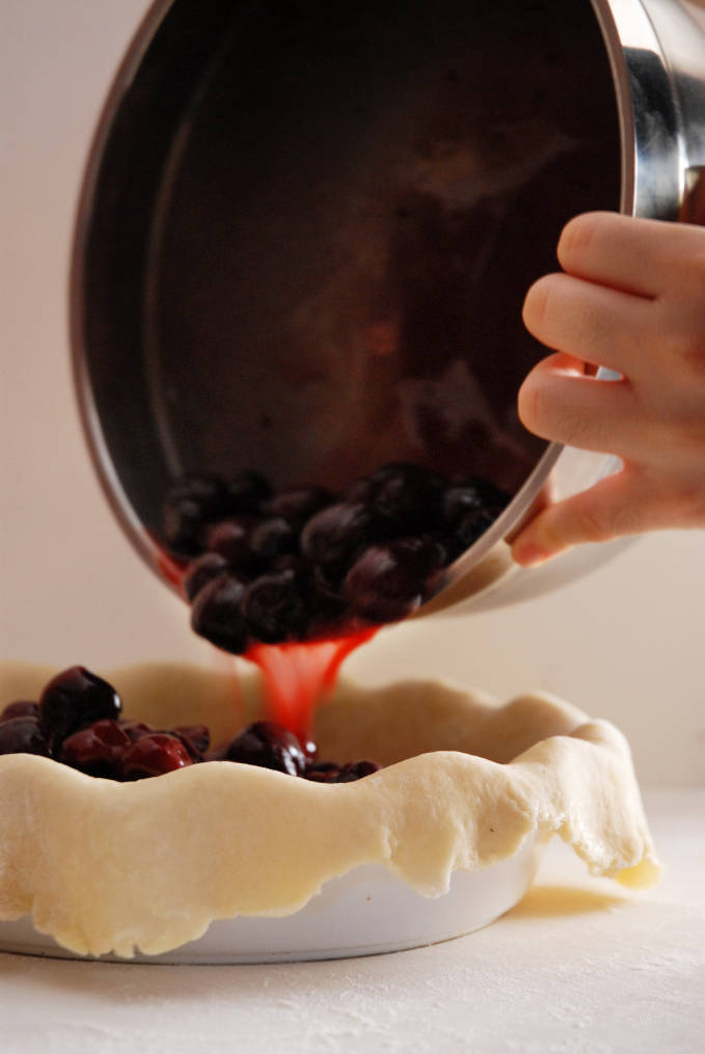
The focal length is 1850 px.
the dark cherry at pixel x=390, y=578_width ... 2.3 cm
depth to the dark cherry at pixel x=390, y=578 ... 40.6 cm
